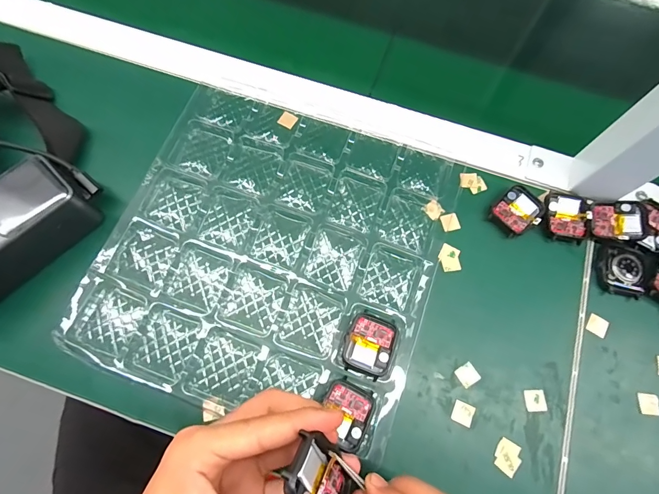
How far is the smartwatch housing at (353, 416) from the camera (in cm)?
27.9
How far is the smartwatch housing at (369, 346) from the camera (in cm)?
29.8
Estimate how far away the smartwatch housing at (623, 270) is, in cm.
32.3
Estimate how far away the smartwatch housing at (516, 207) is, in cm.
33.9
